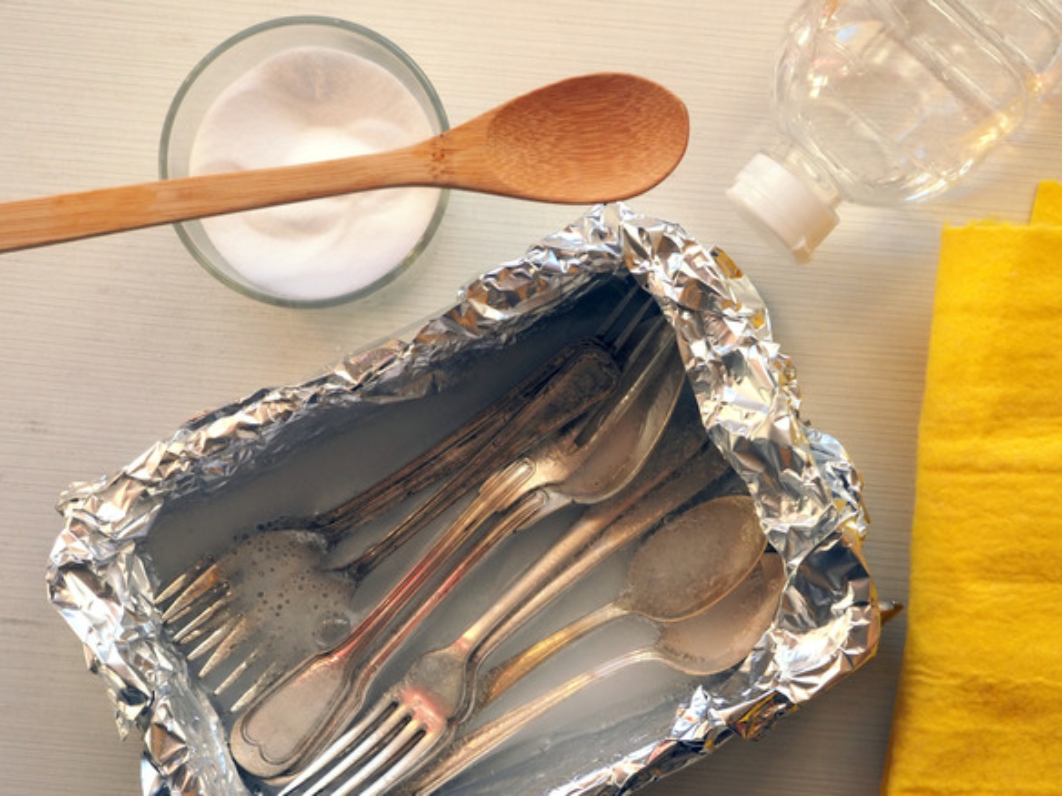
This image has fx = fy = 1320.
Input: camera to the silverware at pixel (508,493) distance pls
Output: In camera coordinates, the silverware at pixel (508,493) has a depth of 45.4 cm.
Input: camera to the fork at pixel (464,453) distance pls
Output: In camera coordinates, the fork at pixel (464,453) has a depth of 46.3 cm.
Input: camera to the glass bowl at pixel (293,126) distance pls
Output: In camera coordinates, the glass bowl at pixel (293,126) has a depth of 45.1 cm.
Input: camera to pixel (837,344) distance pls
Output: In camera coordinates, pixel (837,344) has a depth of 46.7 cm.
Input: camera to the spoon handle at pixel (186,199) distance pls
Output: In camera coordinates, the spoon handle at pixel (186,199) has a depth of 41.0 cm.
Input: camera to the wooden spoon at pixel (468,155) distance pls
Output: In camera coordinates, the wooden spoon at pixel (468,155) has a depth of 42.0 cm.
